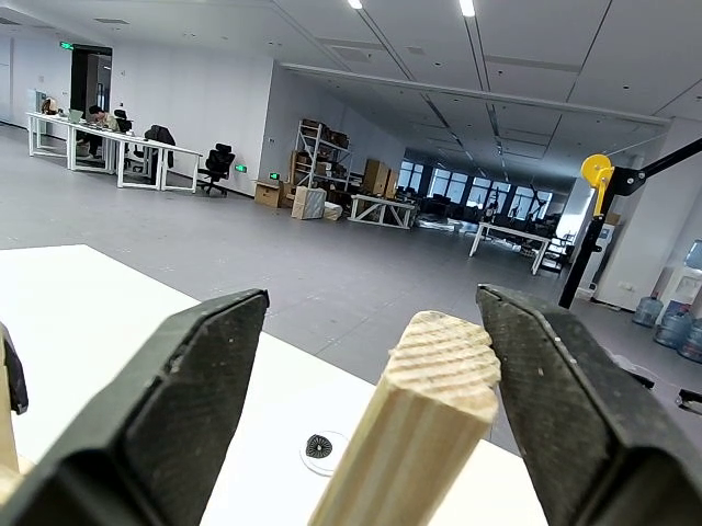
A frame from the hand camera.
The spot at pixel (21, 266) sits 21.7 inches from the camera.
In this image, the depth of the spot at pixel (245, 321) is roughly 3.4 inches.
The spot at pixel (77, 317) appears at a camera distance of 17.9 inches.
